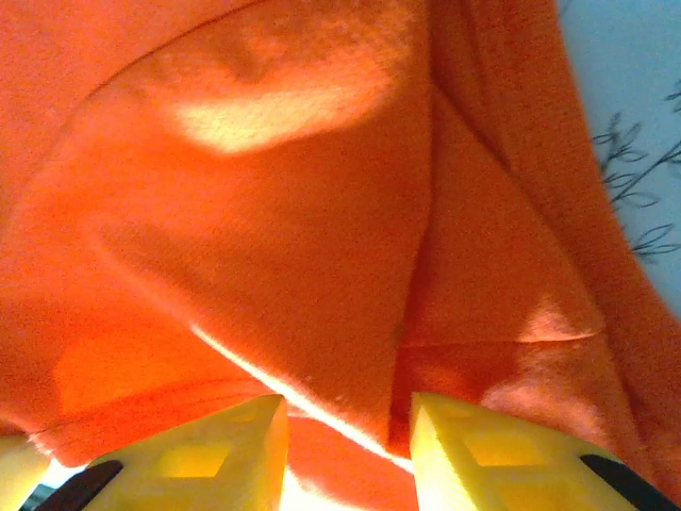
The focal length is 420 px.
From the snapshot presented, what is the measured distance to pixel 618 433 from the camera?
87 millimetres

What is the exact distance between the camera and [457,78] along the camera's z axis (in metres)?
0.08

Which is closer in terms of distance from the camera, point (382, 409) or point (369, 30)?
point (369, 30)

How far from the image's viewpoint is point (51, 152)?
0.375 feet

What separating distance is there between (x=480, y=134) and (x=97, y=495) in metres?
0.09

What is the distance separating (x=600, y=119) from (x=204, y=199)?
0.09 m

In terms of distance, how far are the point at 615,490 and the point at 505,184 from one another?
0.05 m

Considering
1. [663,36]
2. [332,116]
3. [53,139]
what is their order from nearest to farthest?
1. [663,36]
2. [332,116]
3. [53,139]

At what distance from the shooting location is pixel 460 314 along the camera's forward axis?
0.09m

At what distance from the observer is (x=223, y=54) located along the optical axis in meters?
0.09

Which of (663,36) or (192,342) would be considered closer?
(663,36)

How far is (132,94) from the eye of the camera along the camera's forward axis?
0.10m

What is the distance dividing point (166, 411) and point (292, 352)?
6.3cm

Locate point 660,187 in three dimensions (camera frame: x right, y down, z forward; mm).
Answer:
(57, -12, 73)

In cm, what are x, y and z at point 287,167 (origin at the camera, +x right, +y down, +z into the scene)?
(-1.3, -2.0, 9.3)

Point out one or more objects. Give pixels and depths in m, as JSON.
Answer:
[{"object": "cloth", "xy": [299, 245], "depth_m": 0.096}]

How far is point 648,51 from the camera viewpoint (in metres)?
0.07

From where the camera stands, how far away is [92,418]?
5.32 inches
